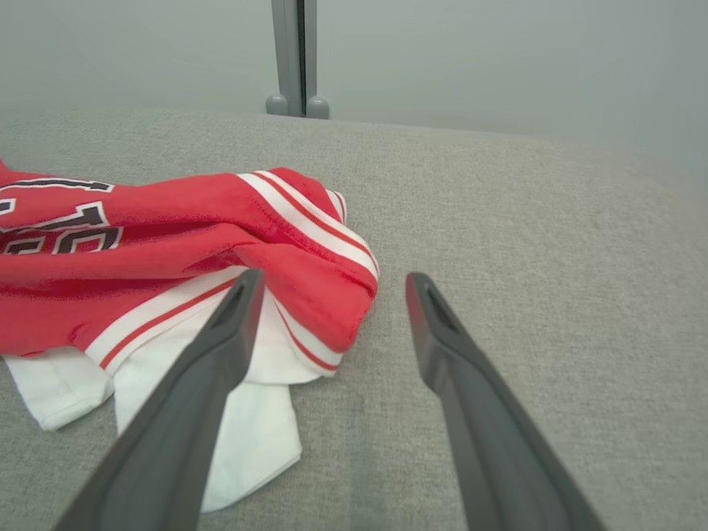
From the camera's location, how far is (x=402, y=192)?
0.272m

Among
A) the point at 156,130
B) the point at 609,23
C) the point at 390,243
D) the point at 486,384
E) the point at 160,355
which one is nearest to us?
the point at 486,384

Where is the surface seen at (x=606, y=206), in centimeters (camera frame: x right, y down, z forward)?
(19.7, -4.6, 28.5)

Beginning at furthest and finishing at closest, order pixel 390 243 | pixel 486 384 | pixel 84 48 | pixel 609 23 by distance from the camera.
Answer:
pixel 84 48
pixel 609 23
pixel 390 243
pixel 486 384

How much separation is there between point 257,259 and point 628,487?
7.71 inches

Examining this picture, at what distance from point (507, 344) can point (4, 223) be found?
0.839 ft

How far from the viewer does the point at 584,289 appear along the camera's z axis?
0.747 ft

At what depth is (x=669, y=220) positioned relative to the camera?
286mm

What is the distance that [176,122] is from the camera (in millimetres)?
330

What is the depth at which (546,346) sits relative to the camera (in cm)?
20.0

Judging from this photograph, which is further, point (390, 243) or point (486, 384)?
point (390, 243)

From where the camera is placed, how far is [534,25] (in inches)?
19.58

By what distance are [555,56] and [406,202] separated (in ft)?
1.468

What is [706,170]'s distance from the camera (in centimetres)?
63.0

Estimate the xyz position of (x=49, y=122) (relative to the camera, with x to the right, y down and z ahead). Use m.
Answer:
(-0.289, -0.135, 0.319)

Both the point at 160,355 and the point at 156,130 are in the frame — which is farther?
the point at 156,130

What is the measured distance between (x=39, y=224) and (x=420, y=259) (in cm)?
20.2

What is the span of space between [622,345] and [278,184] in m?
0.211

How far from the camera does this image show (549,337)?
0.204 metres

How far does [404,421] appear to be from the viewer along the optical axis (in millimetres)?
169

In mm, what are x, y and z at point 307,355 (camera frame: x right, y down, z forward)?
(-21, 40, 161)

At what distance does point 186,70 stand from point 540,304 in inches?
24.75

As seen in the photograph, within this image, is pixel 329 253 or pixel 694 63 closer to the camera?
pixel 329 253
